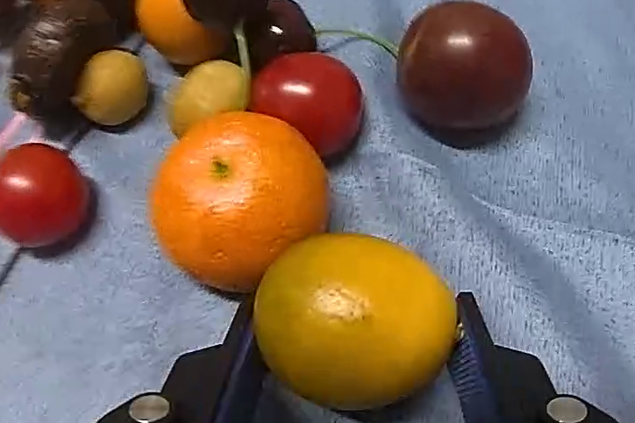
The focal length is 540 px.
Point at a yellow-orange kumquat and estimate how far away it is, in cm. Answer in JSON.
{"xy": [355, 320], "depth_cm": 9.5}
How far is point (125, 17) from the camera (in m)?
0.17
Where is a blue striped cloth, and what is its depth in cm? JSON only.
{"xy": [621, 189], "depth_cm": 15.5}
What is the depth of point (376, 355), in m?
0.09
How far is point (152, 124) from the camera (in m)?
0.17
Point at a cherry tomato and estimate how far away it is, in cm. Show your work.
Pixel: (307, 101)
Edges: (265, 65), (360, 129)
Span in pixels = √((360 - 265)² + (129 - 65)²) = 115 px
Real span ≈ 3.2 cm
Distance = focal length × real span / span in pixels = 540 × 3.2 / 115 = 15.0 cm
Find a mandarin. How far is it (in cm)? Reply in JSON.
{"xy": [239, 197], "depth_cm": 11.5}
